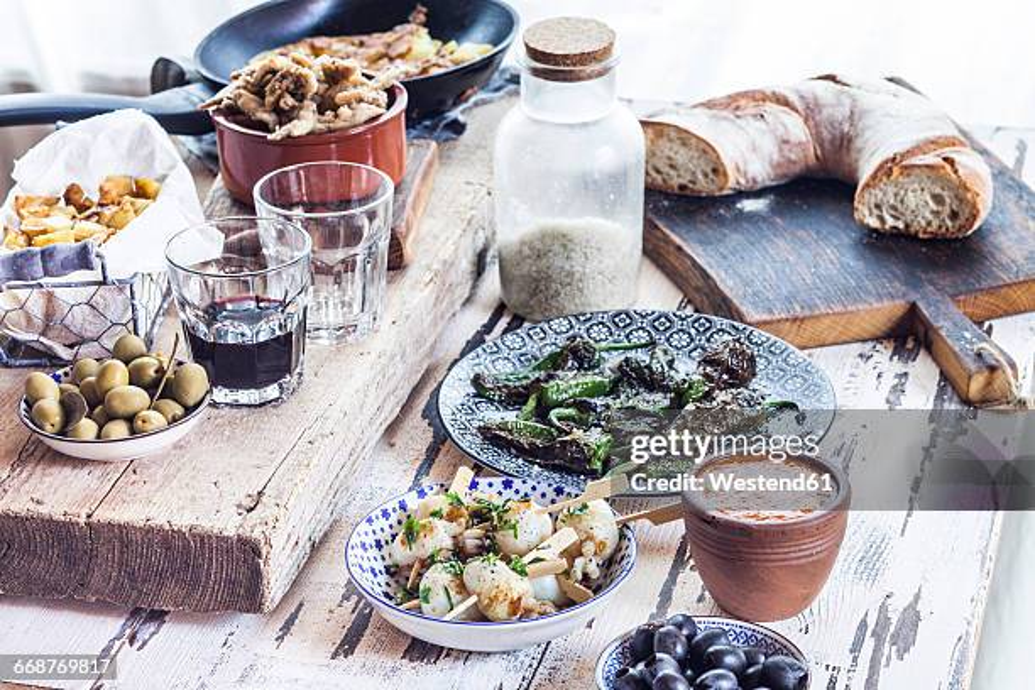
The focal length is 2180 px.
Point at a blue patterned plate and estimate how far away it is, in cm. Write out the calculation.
Pixel: (618, 327)
Opposite edges: (438, 394), (814, 364)
Span in pixels = sqrt((814 - 438)^2 + (394 - 364)^2) = 377 px
Physical span ≈ 20.7 cm
Distance = focal length * physical span / span in pixels = 2180 * 20.7 / 377 = 119.7 cm
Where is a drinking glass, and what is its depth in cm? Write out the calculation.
Pixel: (244, 305)
Opposite edges: (230, 219), (259, 403)
Span in pixels = sqrt((259 - 230)^2 + (403 - 219)^2) = 186 px
Physical span ≈ 9.6 cm
Distance = focal length * physical span / span in pixels = 2180 * 9.6 / 186 = 112.5 cm
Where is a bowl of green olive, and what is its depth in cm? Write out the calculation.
Pixel: (115, 403)
Opposite edges: (19, 415), (210, 393)
Span in pixels = sqrt((210 - 19)^2 + (415 - 393)^2) = 192 px
Physical span ≈ 9.6 cm
Distance = focal length * physical span / span in pixels = 2180 * 9.6 / 192 = 109.0 cm
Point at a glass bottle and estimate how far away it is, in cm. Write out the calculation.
Pixel: (569, 176)
Opposite edges: (565, 312), (569, 17)
Span in pixels = sqrt((569 - 565)^2 + (312 - 17)^2) = 295 px
Physical span ≈ 17.0 cm
Distance = focal length * physical span / span in pixels = 2180 * 17.0 / 295 = 125.6 cm
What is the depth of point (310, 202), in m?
1.222
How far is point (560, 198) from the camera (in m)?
1.265
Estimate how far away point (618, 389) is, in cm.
118.9
